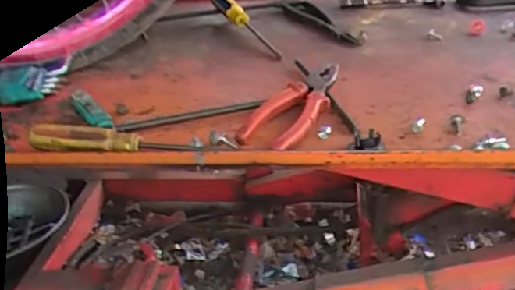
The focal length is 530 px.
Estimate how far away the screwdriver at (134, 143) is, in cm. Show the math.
Edges: (29, 135), (225, 148)
Actual size parallel to the image plane: about 19.6 cm
Size in pixels = sqrt((225 - 29)^2 + (148 - 135)^2) = 196 px
Depth = focal length * actual size / size in pixels = 530 * 19.6 / 196 = 53.0 cm
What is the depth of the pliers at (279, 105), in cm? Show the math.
Edges: (240, 144), (337, 64)
Actual size parallel to the image plane: about 13.7 cm
Size in pixels = sqrt((337 - 240)^2 + (144 - 64)^2) = 126 px
Depth = focal length * actual size / size in pixels = 530 * 13.7 / 126 = 57.6 cm
